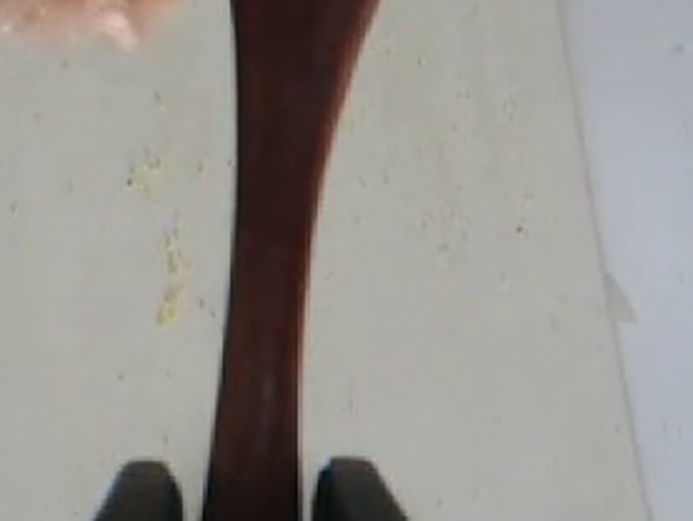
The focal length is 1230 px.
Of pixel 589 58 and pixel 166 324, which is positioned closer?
pixel 166 324

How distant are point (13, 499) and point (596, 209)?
280 mm

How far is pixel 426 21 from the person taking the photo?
42.8 cm

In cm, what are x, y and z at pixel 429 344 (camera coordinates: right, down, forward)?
(3.0, 3.0, 45.0)

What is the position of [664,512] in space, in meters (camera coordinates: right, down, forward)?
(0.141, 0.112, 0.572)

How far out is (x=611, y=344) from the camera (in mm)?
535

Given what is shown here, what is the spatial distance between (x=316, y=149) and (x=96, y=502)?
267 millimetres

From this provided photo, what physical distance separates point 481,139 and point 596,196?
0.262 feet

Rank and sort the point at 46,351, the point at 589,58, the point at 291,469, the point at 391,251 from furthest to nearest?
the point at 589,58
the point at 391,251
the point at 46,351
the point at 291,469

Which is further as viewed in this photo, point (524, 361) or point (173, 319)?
point (524, 361)

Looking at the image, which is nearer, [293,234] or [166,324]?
[293,234]

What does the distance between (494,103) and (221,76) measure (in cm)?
13.1

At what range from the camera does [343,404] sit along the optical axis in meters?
0.422

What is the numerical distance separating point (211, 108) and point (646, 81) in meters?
0.191

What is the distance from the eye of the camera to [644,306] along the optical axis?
1.727 ft

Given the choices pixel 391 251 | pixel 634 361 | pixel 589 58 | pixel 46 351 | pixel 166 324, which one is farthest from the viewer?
pixel 634 361

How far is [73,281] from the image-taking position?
1.107ft

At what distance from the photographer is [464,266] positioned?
45.9 cm

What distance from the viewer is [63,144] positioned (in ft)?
1.083

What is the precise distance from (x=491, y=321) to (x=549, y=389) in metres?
0.050

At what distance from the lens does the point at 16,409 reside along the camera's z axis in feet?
1.080

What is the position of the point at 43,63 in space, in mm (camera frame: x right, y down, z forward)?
(-81, -52, 323)

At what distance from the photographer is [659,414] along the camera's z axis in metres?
0.548
